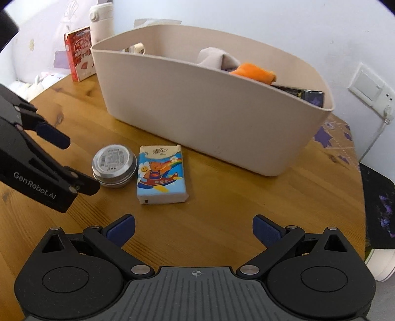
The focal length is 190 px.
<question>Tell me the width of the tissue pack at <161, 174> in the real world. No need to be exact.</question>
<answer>Approximately 48 mm.</answer>
